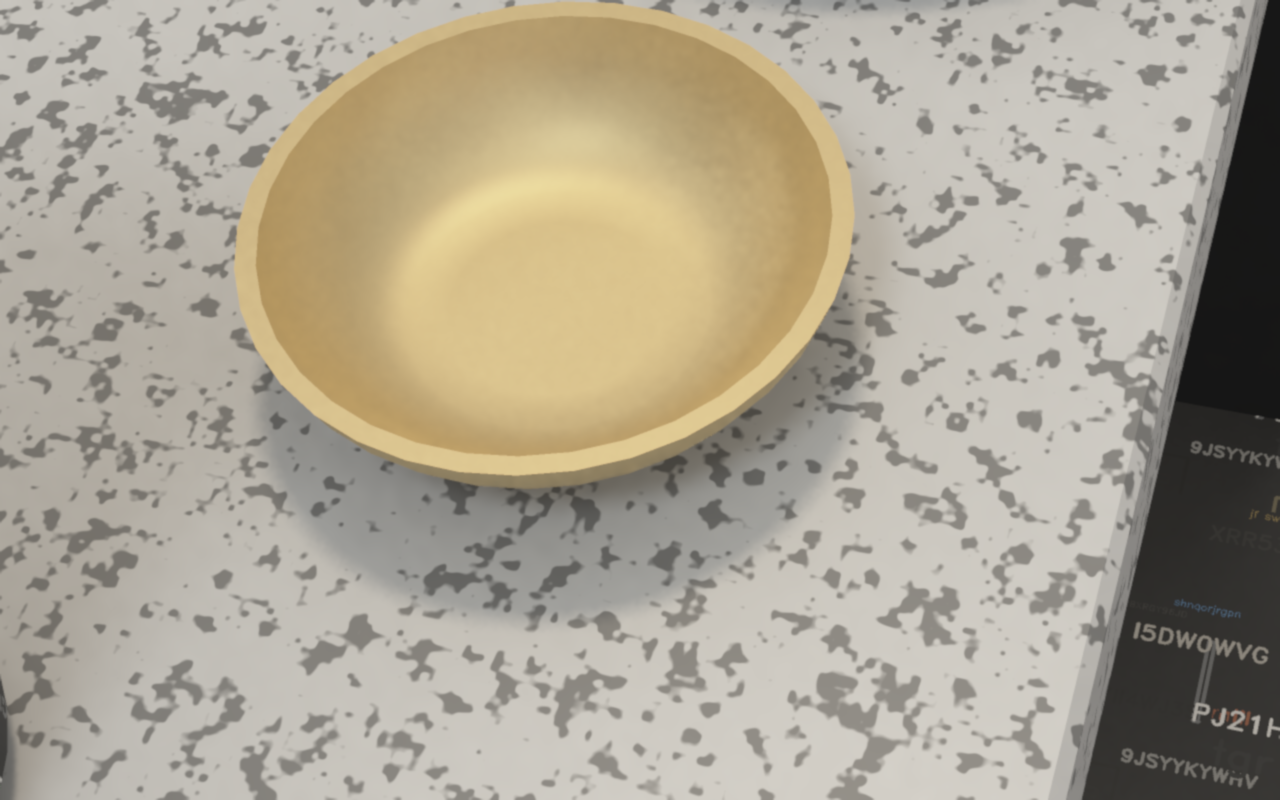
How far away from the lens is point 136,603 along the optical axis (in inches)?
14.13

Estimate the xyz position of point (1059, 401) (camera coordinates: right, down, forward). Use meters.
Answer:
(0.058, 0.000, 0.365)

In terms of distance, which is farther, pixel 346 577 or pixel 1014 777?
pixel 346 577

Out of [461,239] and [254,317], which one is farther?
[461,239]

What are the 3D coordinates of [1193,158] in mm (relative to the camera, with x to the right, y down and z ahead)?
(81, -35, 389)

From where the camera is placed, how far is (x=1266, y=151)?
3.745 ft

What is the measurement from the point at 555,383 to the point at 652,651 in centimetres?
4.4

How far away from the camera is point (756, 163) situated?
14.97 inches

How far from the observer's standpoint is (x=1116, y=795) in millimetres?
1169

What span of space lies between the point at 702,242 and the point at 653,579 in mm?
55

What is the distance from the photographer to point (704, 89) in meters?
0.385

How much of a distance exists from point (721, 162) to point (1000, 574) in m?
0.077

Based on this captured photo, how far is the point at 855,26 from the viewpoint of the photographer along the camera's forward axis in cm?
41.2

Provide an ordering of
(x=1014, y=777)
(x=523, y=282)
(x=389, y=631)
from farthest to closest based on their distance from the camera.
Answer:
(x=523, y=282)
(x=389, y=631)
(x=1014, y=777)

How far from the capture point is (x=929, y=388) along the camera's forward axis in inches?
14.49

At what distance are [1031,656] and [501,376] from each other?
0.277 ft

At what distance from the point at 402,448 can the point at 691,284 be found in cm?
5.7

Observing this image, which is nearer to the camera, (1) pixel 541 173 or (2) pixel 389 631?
(2) pixel 389 631

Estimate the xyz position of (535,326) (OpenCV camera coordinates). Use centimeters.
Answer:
(-1.5, -1.0, 37.6)

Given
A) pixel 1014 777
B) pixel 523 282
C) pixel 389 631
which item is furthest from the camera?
pixel 523 282

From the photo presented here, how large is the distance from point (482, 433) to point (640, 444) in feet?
0.110

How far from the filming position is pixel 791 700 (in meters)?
0.340

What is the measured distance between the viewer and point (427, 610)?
0.354 meters
